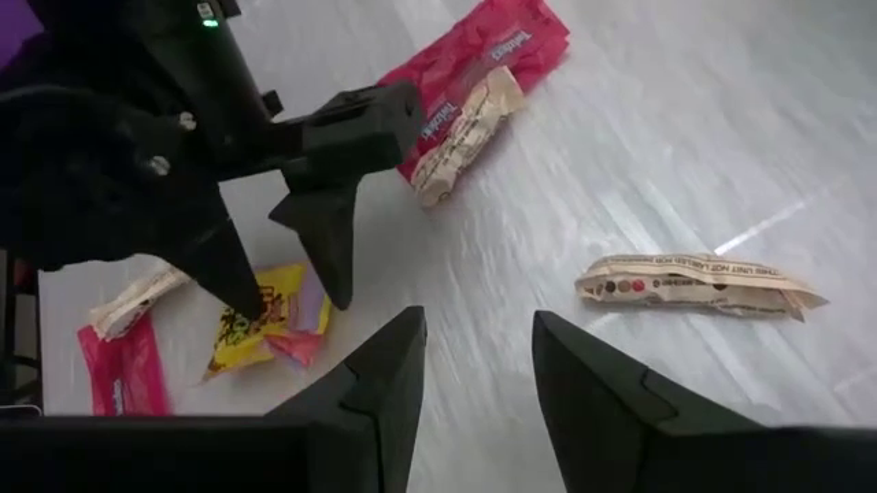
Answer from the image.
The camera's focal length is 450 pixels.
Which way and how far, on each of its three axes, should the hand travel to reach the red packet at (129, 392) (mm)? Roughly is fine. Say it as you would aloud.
left: two hundred three millimetres; down: one hundred twenty-three millimetres; forward: one hundred twenty-seven millimetres
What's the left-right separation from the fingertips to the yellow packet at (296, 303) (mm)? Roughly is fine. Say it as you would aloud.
left: eighty-eight millimetres
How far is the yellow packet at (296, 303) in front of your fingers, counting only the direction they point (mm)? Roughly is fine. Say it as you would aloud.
one hundred eighteen millimetres
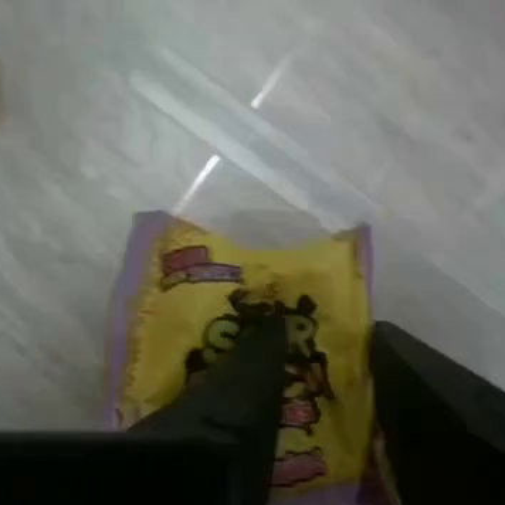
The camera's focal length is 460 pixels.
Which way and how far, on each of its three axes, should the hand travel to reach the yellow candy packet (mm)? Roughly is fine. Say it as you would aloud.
left: twenty-eight millimetres; up: nineteen millimetres; back: eleven millimetres
